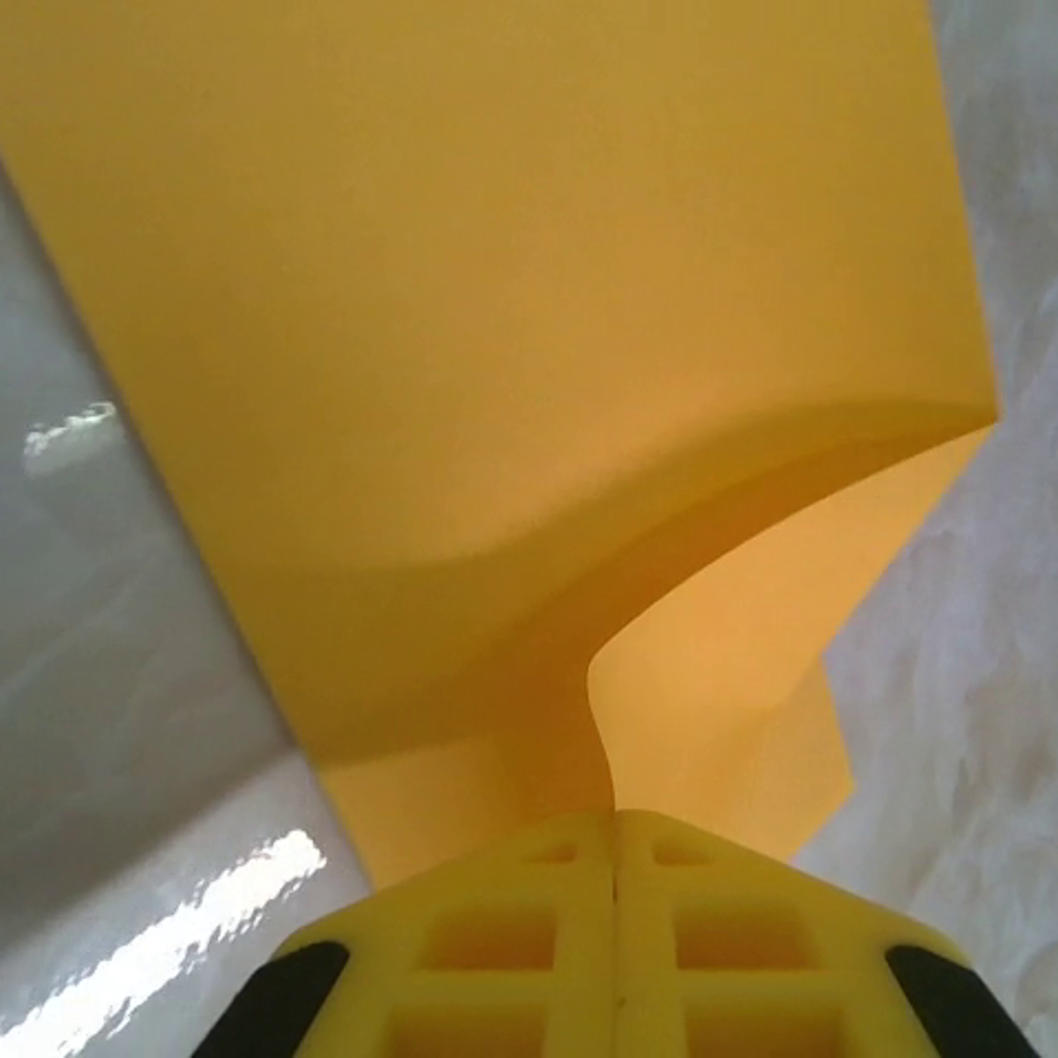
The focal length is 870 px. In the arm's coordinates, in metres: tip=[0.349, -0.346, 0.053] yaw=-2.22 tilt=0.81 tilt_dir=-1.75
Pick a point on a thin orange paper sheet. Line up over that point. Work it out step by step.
Thin orange paper sheet: at (538, 331)
Where the gripper would land: (448, 765)
Error right in the image ≈ 0.015 m
Error up in the image ≈ 0.059 m
Image right, in the arm's axes = (cos(yaw), sin(yaw)) = (cos(-2.22), sin(-2.22)) = (-0.605, -0.797)
Image up, in the arm's axes = (-sin(yaw), cos(yaw)) = (0.797, -0.605)
Move = error right · image right + error up · image up = 0.015 · (-0.605, -0.797) + 0.059 · (0.797, -0.605) = (0.038, -0.048) m
Goal = tip + move = (0.349, -0.346) + (0.038, -0.048) = (0.387, -0.394) m
Distance to move = √(0.038² + (-0.048)²) = 0.061 m
Lined up to begin with (within 0.02 m)? 0.061 ≥ 0.02, so no
